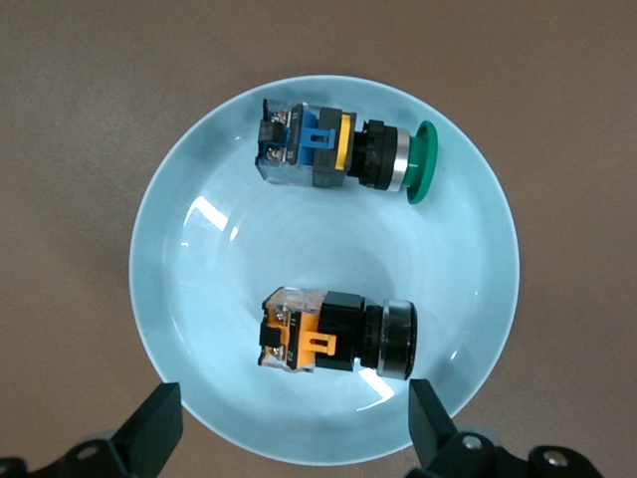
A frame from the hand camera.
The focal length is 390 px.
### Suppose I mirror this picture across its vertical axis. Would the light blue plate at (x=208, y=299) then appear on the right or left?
right

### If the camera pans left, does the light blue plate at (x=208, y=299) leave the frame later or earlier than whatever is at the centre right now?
later

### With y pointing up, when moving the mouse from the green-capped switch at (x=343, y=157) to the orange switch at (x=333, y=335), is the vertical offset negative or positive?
negative

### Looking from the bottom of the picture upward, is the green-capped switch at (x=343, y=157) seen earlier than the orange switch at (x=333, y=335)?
no

